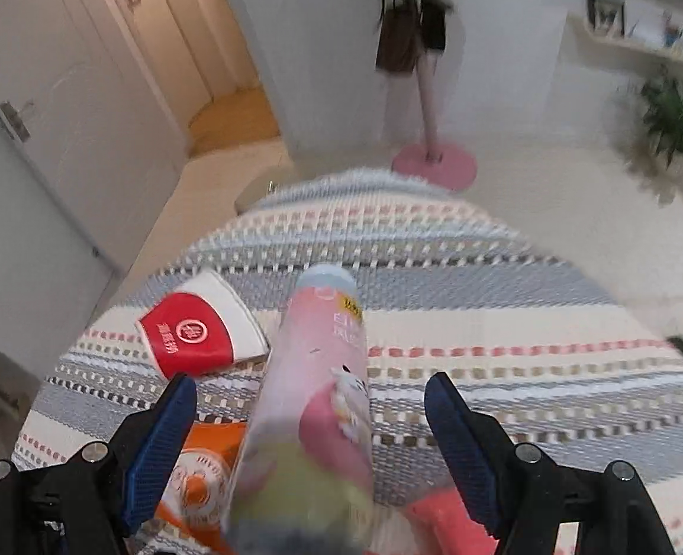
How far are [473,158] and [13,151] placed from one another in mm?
1952

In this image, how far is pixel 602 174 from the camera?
51.11 inches

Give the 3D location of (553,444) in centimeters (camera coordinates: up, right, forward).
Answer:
(-9.2, 12.2, 16.5)

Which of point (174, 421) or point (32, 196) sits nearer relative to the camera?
point (174, 421)

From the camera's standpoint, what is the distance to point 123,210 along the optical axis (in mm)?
1584

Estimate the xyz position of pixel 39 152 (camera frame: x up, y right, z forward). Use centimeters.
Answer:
(53.0, -121.3, 103.8)

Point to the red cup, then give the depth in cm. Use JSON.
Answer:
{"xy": [197, 336], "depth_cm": 21.6}

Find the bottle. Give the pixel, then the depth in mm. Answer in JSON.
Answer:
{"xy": [315, 425], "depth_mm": 116}

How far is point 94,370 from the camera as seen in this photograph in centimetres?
25.9

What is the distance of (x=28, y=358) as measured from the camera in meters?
1.013

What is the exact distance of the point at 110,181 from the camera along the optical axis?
1.487 meters

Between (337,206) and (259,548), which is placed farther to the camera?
(337,206)

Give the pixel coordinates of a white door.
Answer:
(19, 111)

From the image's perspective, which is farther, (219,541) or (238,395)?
(238,395)

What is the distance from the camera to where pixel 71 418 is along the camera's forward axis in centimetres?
23.3

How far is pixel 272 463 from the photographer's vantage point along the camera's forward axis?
0.340 ft

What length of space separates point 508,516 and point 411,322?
17.9 centimetres

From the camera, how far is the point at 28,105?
3.067ft

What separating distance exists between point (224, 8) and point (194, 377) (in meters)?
3.327

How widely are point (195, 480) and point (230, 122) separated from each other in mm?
2662
